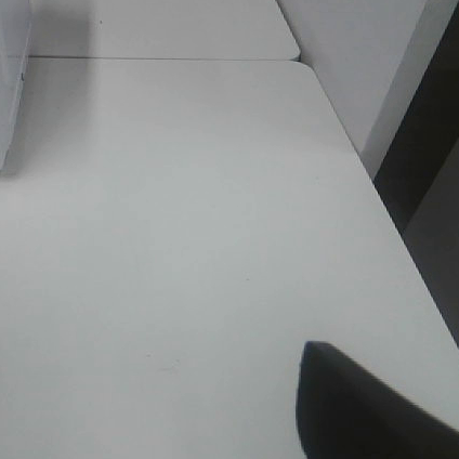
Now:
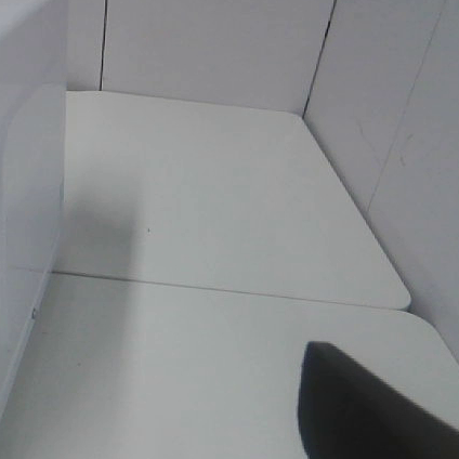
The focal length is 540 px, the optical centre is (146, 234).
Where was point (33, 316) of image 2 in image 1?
[21, 78]
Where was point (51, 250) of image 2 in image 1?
[27, 34]
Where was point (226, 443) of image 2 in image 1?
[159, 141]
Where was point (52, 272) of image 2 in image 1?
[30, 56]
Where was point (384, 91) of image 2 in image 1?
out of view
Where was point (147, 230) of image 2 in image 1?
[100, 21]
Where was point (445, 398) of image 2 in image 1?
[308, 109]
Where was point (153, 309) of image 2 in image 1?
[108, 73]
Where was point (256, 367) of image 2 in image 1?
[181, 102]
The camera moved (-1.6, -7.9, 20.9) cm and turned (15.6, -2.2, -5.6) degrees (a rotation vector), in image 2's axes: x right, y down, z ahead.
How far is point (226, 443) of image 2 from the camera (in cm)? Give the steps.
In image 1: (159, 141)
Lens distortion: small
Without the rotation = (159, 141) rotated by (-15.6, 2.2, 5.6) degrees = (181, 292)
Disparity in y = 292 - 443 = -151 px
Pixels from centre = 292 - 234 = 58 px
Depth = (focal length * move down - pixels from centre * move ahead) / disparity = (540 * (-7.9) - 58 * 20.9) / (-151) = (-4266 - 1212.2) / (-151) = -5478.2 / (-151) = 36.3 cm
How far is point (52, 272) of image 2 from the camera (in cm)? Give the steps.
In image 1: (30, 56)
Lens distortion: small
Without the rotation = (30, 56) rotated by (-15.6, 2.2, 5.6) degrees = (67, 201)
Disparity in y = 201 - 272 = -71 px
Pixels from centre = 201 - 234 = -33 px
Depth = (focal length * move down - pixels from centre * move ahead) / disparity = (540 * (-7.9) - (-33) * 20.9) / (-71) = (-4266 - (-689.7)) / (-71) = -3576.3 / (-71) = 50.4 cm
